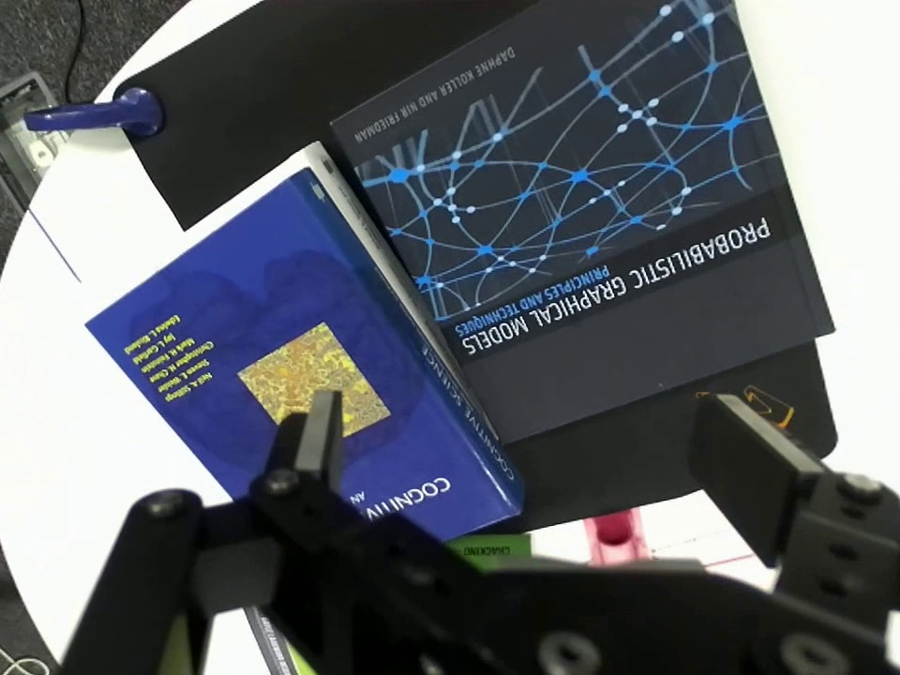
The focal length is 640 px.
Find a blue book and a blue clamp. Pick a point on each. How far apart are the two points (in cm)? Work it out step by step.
Blue book: pixel (275, 317), depth ≈ 39.6 cm
Blue clamp: pixel (133, 113), depth ≈ 42.4 cm
Offset in the image plane ≈ 16.8 cm
Depth offset = 42.4 − 39.6 = 2.8 cm
Straight-line distance = √(offset in the image plane² + depth offset²) = √(16.8² + 2.8²) = 17.0 cm
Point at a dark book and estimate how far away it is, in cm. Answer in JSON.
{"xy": [567, 162], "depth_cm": 35.4}
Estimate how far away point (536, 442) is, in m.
0.49
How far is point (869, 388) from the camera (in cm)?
43.1
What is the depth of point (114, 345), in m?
0.43
